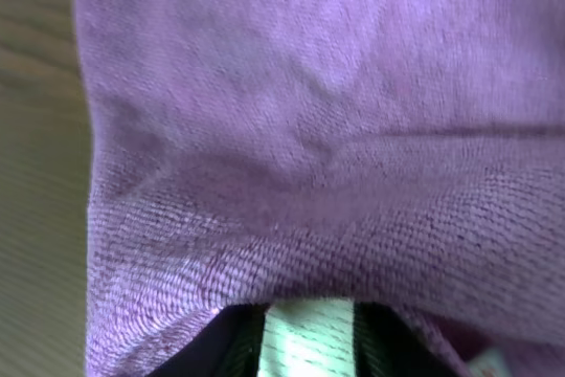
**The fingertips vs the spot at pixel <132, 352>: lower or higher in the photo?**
higher

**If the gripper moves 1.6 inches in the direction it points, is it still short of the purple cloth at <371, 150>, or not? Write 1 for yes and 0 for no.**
1

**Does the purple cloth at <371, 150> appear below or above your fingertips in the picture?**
above

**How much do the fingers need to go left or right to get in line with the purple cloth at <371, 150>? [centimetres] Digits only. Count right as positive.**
+2.5

